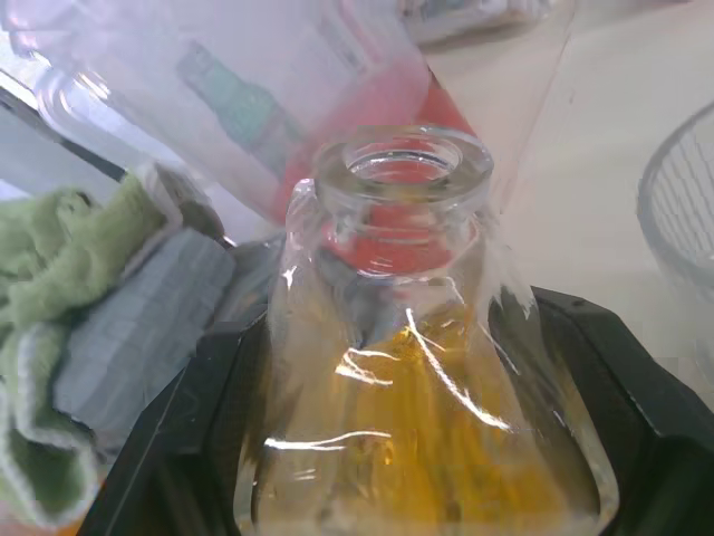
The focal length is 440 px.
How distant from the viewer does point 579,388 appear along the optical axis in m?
0.07

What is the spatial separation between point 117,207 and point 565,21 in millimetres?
377

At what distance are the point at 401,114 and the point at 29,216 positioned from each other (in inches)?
8.62

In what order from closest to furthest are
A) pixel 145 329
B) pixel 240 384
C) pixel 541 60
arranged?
pixel 240 384, pixel 145 329, pixel 541 60

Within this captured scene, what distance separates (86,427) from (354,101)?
0.22m

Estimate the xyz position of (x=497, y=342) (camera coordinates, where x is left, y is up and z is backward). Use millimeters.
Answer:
(-24, -13, -77)

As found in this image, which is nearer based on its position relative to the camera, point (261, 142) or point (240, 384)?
point (240, 384)

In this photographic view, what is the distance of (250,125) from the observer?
0.788 feet

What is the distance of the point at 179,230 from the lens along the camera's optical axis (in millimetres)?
258

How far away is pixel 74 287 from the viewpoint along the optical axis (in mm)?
244

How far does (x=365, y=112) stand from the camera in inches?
9.95

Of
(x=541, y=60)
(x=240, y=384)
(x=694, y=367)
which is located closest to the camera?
(x=240, y=384)

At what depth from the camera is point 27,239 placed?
0.24 meters

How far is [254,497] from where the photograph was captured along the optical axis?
65 millimetres

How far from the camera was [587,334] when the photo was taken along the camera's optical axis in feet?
0.24

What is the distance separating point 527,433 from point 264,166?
222 millimetres

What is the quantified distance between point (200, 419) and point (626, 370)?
0.205 ft

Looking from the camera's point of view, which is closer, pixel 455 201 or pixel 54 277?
pixel 455 201

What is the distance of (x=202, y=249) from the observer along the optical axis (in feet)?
0.85

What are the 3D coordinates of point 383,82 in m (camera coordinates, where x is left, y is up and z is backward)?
(-0.015, 0.109, -0.257)

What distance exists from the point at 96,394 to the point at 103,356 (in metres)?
0.02

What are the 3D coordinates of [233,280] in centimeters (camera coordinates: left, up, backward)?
(7.7, -0.8, -27.4)
